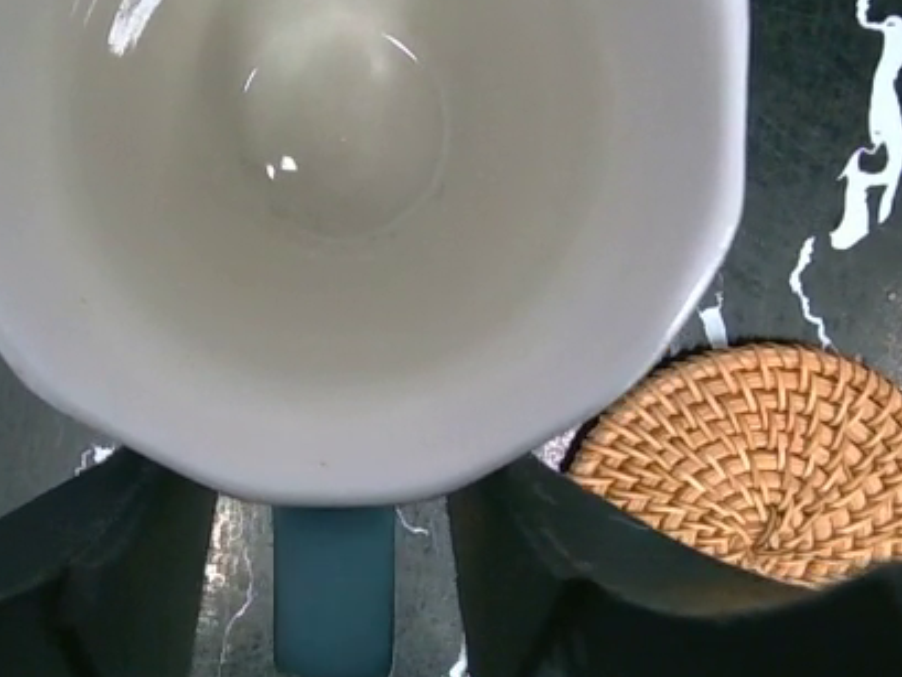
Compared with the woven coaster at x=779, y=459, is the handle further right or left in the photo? left
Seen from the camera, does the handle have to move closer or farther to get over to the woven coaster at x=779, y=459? farther
